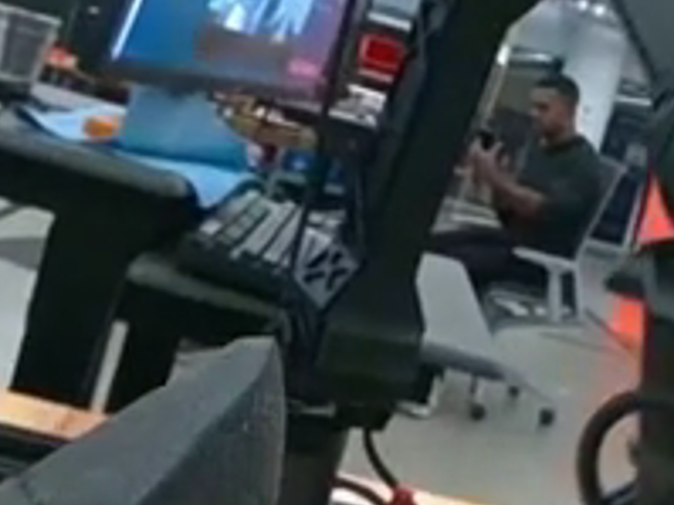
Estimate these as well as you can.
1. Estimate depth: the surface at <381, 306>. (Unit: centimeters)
60.4
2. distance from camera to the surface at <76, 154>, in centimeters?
99.4
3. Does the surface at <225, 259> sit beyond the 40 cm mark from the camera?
Yes.
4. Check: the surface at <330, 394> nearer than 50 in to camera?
Yes.
